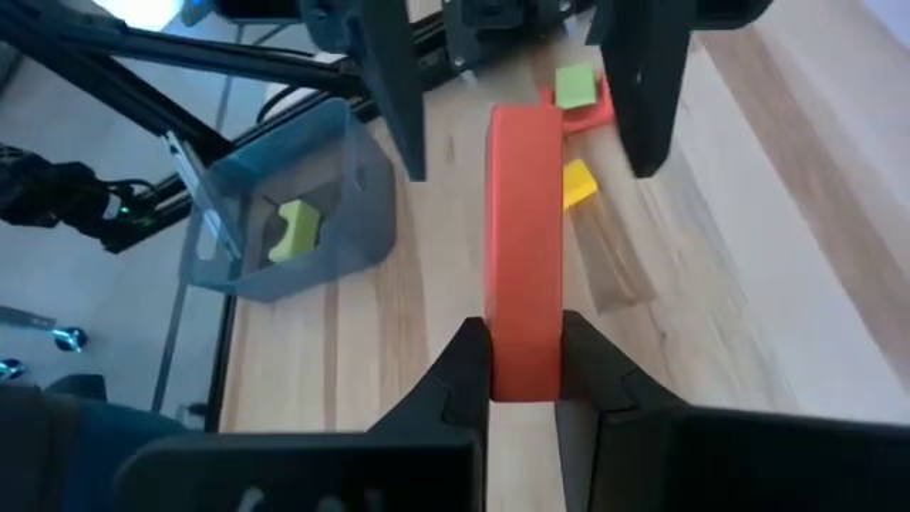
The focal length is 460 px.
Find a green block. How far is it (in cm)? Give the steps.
Pixel: (576, 77)
Opposite edges: (556, 86), (595, 86)
Span in pixels = 595 - 556 = 39 px
Physical span ≈ 2.9 cm
Distance from the camera = focal length * physical span / span in pixels = 460 * 2.9 / 39 = 34.2 cm
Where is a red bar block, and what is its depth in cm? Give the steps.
Pixel: (526, 125)
Opposite edges: (523, 105), (523, 401)
Span in pixels = 401 - 105 = 296 px
Physical span ≈ 6.2 cm
Distance from the camera = focal length * physical span / span in pixels = 460 * 6.2 / 296 = 9.6 cm
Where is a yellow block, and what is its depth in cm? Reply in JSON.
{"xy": [579, 185], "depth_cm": 34.2}
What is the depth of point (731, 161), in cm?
30.6
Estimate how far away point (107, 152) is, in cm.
266.7
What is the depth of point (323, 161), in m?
0.504
